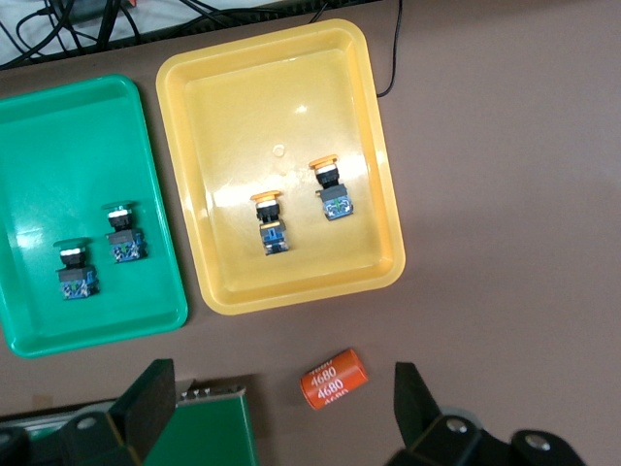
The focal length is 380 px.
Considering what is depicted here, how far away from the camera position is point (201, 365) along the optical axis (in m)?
0.520

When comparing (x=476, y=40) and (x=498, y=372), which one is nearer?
(x=476, y=40)

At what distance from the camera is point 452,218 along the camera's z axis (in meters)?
0.494

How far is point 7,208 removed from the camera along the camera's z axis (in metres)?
0.510

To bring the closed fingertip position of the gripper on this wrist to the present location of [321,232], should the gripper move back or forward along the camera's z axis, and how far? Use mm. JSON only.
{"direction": "forward", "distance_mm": 336}

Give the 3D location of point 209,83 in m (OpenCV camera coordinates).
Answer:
(-0.135, -0.196, 0.487)

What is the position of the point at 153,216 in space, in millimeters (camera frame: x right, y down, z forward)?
(-214, -24, 503)

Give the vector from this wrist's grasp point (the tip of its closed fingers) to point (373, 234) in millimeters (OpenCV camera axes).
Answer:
(90, -60, 334)

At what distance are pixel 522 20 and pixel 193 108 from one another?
435 millimetres

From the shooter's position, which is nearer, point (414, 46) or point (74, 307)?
point (414, 46)

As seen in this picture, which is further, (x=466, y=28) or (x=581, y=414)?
(x=581, y=414)

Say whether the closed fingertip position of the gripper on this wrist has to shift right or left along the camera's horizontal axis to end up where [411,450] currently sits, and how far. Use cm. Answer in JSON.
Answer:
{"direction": "right", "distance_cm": 3.4}

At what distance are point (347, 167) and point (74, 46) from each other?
1.293ft

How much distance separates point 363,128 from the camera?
478 millimetres

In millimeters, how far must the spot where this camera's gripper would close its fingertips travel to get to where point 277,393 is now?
393

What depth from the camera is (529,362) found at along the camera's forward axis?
505 millimetres

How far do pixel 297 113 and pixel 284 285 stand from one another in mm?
227

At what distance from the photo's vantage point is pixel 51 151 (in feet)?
1.647

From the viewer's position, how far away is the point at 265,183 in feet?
1.628

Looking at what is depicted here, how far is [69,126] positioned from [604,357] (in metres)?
0.783

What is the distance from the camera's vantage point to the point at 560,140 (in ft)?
1.580

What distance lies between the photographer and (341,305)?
1.665ft

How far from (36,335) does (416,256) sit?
0.538 m

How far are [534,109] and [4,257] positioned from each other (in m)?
0.733

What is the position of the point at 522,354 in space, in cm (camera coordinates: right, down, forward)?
(28.4, 16.3, 50.5)
